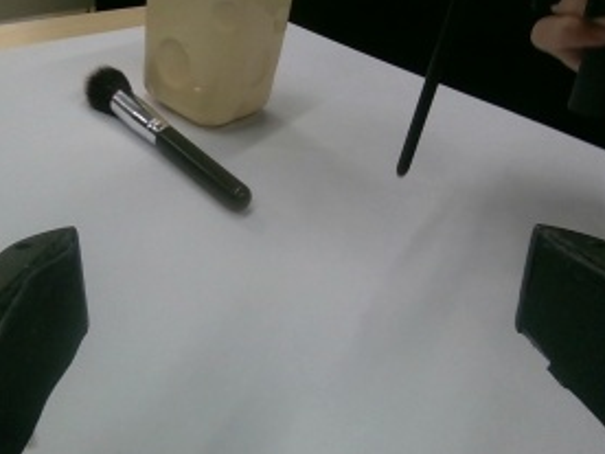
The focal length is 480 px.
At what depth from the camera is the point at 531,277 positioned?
9.4 cm

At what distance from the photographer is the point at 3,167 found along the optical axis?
0.254m

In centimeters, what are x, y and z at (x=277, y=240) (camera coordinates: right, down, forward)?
(-1.5, 0.7, 27.1)

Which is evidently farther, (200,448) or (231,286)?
(231,286)

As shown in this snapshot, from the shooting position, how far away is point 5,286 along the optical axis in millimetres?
66

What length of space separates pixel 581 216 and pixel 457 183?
0.328ft

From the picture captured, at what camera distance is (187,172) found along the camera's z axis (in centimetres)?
29.1

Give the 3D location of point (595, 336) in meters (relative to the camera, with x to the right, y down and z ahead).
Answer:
(0.046, 0.017, 0.081)

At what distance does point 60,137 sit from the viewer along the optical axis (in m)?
0.292

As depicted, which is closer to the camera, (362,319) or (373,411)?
(373,411)

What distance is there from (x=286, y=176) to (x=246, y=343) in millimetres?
142

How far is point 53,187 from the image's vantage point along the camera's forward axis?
25.3 centimetres

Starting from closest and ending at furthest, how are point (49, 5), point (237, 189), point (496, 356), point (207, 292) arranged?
point (207, 292)
point (496, 356)
point (237, 189)
point (49, 5)

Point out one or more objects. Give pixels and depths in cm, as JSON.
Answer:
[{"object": "cup", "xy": [220, 36], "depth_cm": 29.9}, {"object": "makeup brush", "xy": [165, 139], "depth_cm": 29.7}]

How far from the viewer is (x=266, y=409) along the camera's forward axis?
0.189 m

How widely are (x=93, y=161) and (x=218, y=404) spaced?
17.5 cm

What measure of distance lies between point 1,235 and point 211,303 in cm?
10.8

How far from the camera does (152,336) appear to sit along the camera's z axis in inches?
7.85
